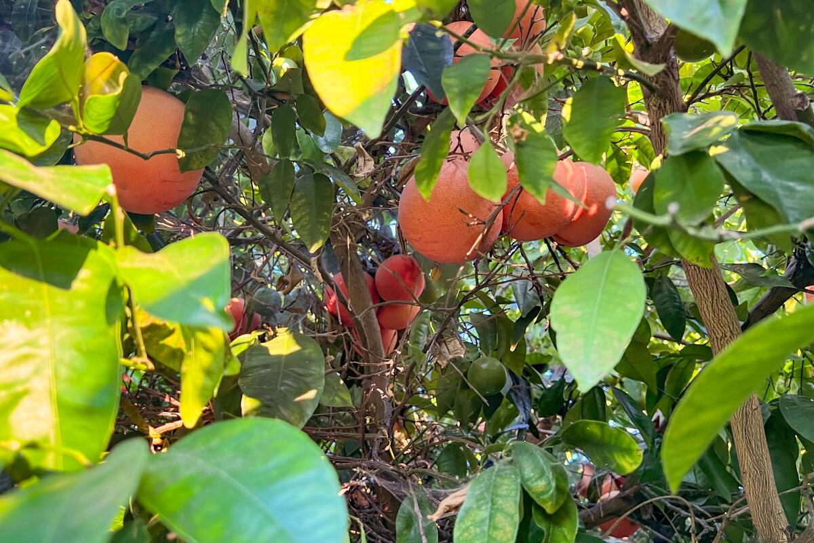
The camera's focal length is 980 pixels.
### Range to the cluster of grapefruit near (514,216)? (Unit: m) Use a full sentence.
The cluster of grapefruit near (514,216) lies at roughly 0.954 meters from the camera.

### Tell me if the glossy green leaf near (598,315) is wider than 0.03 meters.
yes

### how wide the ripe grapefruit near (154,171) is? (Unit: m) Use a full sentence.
To grasp the ripe grapefruit near (154,171), the gripper must open about 0.119 meters.

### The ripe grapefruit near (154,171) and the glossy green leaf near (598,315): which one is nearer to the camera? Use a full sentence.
Between the ripe grapefruit near (154,171) and the glossy green leaf near (598,315), the lens is nearest to the glossy green leaf.

